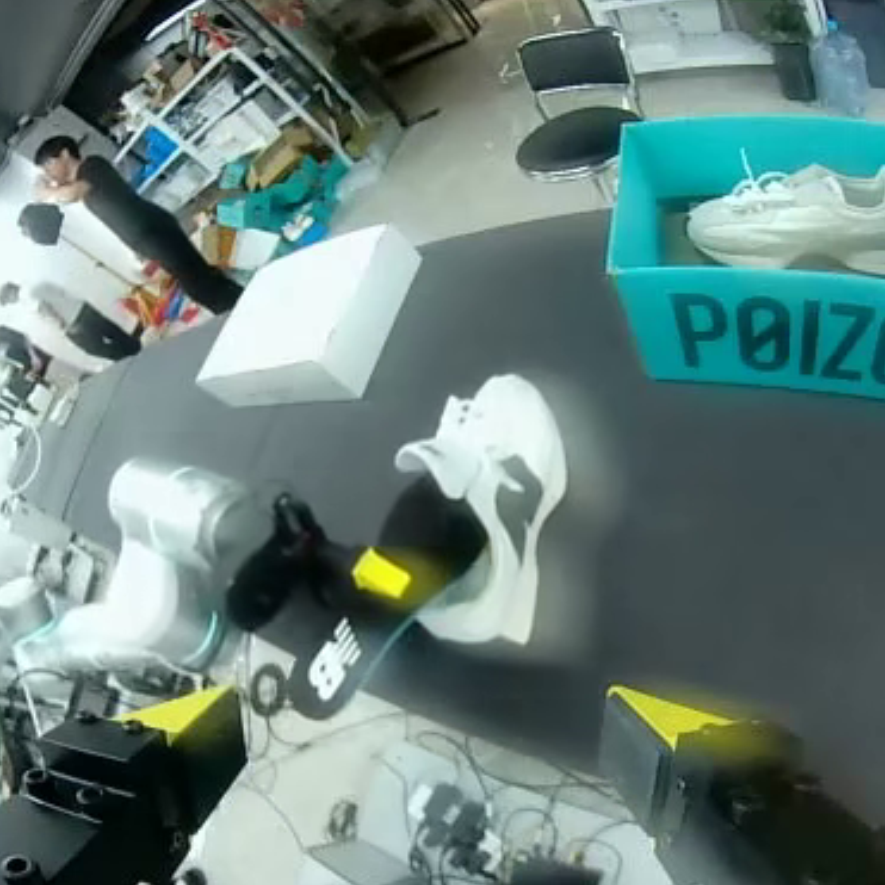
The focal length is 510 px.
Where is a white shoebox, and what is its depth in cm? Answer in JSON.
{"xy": [306, 330], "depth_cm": 70.2}
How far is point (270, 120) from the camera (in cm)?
262.4
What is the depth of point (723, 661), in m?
0.360
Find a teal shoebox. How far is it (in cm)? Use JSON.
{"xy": [824, 330], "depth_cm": 30.4}
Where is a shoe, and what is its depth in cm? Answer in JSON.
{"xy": [497, 459], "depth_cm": 46.4}
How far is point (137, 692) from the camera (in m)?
1.712
